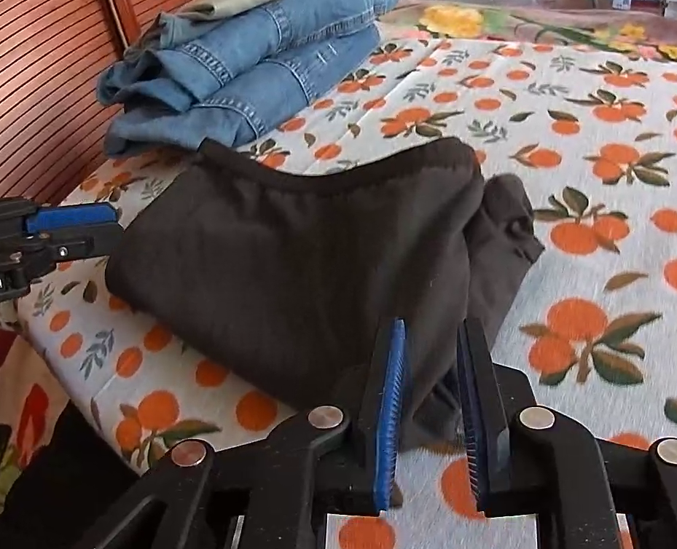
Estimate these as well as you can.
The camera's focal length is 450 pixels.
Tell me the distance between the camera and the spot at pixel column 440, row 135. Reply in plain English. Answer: The spot at pixel column 440, row 135 sits 32 cm from the camera.
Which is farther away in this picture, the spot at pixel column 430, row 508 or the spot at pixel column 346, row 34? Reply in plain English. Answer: Between the spot at pixel column 430, row 508 and the spot at pixel column 346, row 34, the greater distance from the camera belongs to the spot at pixel column 346, row 34.
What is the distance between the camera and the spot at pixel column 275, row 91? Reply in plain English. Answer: The z-distance from the camera to the spot at pixel column 275, row 91 is 37 cm.
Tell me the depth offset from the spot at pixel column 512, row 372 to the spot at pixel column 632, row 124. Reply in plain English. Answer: Depth-wise, the spot at pixel column 632, row 124 exceeds the spot at pixel column 512, row 372 by 18 cm.
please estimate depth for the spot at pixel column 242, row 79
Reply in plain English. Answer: The distance between the lens and the spot at pixel column 242, row 79 is 36 cm.
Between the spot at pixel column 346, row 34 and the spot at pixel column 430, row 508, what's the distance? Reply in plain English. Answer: distance from the spot at pixel column 346, row 34 to the spot at pixel column 430, row 508 is roughly 42 cm
